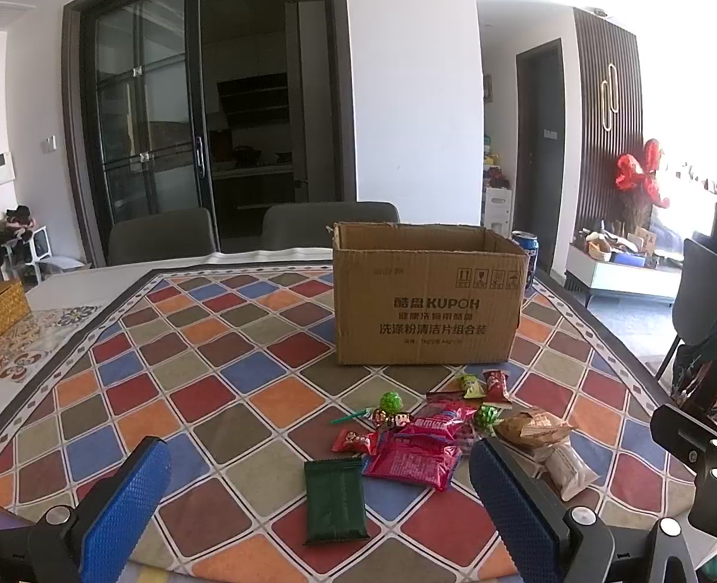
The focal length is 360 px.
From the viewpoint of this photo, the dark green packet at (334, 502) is 25.9 cm away.
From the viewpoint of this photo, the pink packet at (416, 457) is 29.7 cm away.
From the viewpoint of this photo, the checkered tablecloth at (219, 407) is 37.4 cm away.
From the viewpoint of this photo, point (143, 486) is 7.5 cm away.
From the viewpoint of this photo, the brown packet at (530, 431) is 28.3 cm away.
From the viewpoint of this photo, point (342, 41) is 133.3 cm away.
